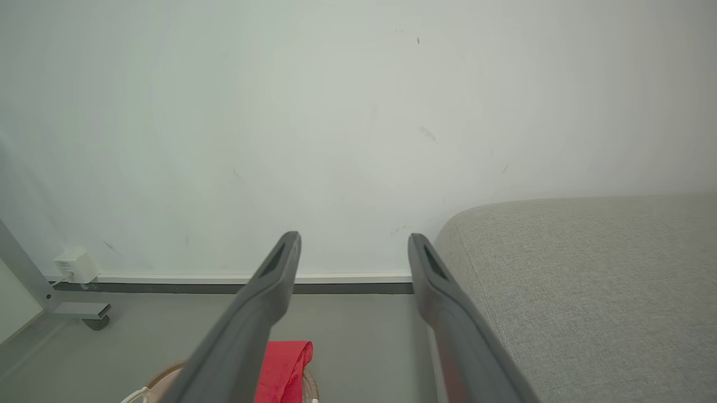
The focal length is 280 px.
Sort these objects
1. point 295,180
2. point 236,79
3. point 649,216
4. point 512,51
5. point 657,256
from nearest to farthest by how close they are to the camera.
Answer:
point 657,256, point 649,216, point 512,51, point 236,79, point 295,180

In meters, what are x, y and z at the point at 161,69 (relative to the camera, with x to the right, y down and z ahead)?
(-0.390, -0.307, 0.530)

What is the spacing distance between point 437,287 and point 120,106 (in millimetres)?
779

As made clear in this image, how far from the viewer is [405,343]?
2.080ft

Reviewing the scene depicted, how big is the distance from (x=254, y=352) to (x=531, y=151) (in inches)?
24.78

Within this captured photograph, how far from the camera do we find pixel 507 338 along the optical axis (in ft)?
0.859

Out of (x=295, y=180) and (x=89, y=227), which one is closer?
(x=295, y=180)

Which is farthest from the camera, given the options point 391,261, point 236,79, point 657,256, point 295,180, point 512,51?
point 391,261

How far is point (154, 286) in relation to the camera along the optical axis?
84.4cm

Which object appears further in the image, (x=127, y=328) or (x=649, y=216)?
(x=127, y=328)

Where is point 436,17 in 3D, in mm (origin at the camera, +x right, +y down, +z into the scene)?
(134, -344, 446)

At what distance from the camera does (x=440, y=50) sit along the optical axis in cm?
47.0

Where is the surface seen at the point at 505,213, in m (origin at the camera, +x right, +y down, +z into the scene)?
(0.230, -0.014, 0.418)

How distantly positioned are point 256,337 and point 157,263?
0.926 meters

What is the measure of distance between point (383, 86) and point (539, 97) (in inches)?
11.37

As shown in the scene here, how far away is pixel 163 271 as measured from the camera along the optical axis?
0.818 meters

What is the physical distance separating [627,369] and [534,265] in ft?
0.431

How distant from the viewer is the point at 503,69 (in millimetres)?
473

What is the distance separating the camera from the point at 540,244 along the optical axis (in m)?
0.335

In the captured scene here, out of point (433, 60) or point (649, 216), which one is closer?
point (649, 216)

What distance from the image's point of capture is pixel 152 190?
2.209 feet

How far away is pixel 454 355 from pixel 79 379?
0.952 m

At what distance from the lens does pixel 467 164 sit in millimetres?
567
